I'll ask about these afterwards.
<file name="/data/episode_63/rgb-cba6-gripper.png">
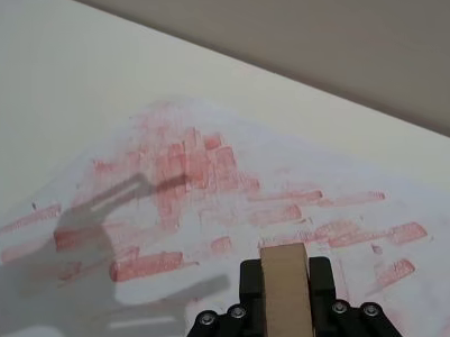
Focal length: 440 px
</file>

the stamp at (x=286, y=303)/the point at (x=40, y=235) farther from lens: the point at (x=40, y=235)
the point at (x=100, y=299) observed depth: 25 centimeters
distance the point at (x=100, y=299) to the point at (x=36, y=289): 4 centimeters
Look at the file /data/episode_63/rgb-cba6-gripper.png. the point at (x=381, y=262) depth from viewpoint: 23 centimeters
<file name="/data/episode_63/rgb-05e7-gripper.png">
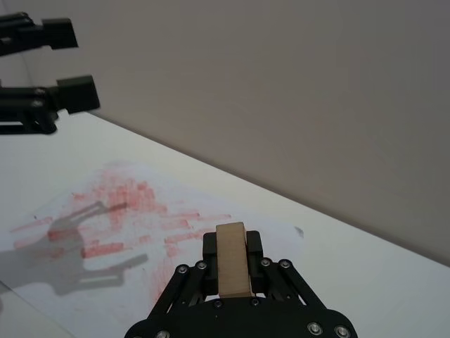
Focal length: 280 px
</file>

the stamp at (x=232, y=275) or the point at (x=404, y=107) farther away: the point at (x=404, y=107)
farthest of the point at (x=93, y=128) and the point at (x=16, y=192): the point at (x=93, y=128)
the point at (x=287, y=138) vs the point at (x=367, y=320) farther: the point at (x=287, y=138)
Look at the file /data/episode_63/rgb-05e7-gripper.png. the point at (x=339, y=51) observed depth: 26 centimeters
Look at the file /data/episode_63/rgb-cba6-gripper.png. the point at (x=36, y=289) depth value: 27 centimeters
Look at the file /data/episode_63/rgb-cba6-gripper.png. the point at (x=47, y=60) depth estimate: 45 centimeters
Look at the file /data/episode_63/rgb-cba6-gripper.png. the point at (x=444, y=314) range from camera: 21 centimeters
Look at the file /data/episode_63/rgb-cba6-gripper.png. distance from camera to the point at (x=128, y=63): 41 centimeters
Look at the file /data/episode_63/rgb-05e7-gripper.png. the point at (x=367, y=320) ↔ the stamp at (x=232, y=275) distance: 17 centimeters
